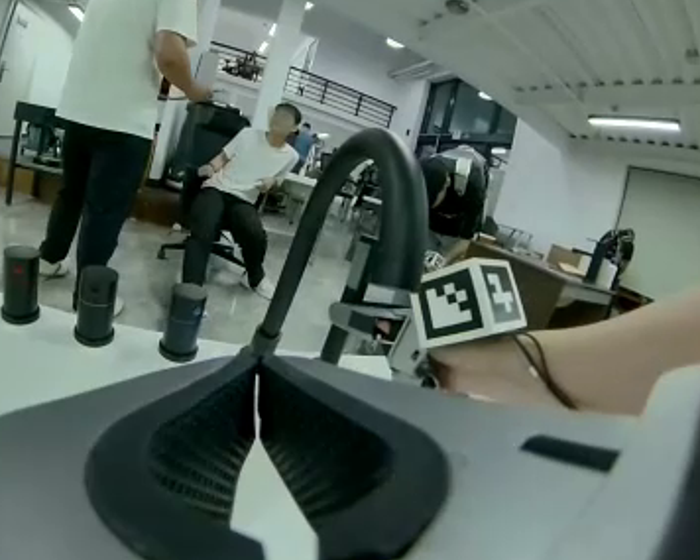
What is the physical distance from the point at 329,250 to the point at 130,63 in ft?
10.680

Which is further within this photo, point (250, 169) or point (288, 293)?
point (250, 169)

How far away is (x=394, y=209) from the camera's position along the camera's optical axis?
0.507 feet

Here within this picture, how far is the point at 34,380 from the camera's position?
0.614 feet

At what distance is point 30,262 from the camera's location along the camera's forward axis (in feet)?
0.669

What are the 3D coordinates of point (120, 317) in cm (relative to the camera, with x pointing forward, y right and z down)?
(112.5, -102.8, 23.0)

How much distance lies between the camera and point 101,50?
1.812ft

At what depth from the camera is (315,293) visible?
237.4 centimetres

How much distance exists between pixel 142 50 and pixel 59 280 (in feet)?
4.019

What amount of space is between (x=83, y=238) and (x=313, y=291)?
68.29 inches

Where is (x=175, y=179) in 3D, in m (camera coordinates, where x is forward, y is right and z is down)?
(2.603, -1.794, -1.017)

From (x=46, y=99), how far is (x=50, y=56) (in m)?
0.815

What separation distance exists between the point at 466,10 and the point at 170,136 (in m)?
3.050

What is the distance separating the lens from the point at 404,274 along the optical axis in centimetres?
15.1

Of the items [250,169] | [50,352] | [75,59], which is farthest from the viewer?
[250,169]

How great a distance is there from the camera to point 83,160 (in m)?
0.776

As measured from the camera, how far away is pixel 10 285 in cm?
19.4

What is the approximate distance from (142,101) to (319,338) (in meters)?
1.524

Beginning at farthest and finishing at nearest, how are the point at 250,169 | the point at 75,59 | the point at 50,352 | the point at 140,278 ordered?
the point at 250,169 > the point at 140,278 > the point at 75,59 > the point at 50,352

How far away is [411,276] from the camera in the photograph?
0.499 ft

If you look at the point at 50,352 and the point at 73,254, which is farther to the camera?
the point at 73,254

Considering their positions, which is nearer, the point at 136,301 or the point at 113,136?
the point at 113,136

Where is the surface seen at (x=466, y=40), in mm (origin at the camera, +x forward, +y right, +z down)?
(2873, 1595, -2663)
